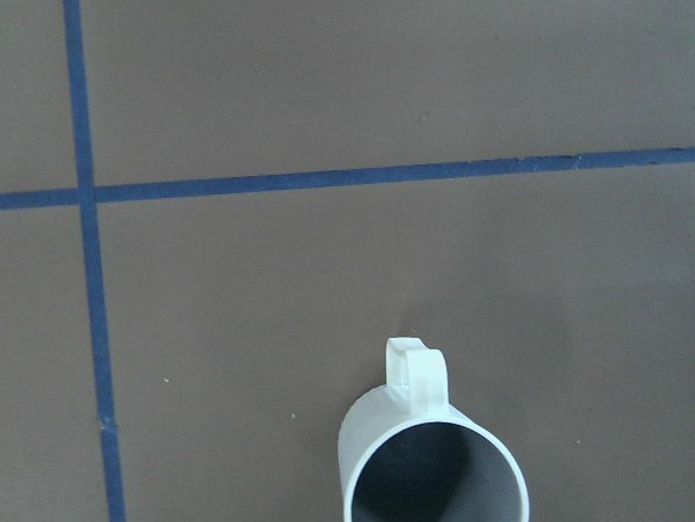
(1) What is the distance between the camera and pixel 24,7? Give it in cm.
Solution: 32.1
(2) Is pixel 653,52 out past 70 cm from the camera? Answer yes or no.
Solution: no
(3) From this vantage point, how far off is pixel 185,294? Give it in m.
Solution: 0.322
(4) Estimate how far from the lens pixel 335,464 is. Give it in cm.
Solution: 32.4
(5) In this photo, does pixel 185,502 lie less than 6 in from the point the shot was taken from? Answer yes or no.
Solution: no
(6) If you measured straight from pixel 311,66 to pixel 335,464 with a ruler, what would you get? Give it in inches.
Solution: 9.6
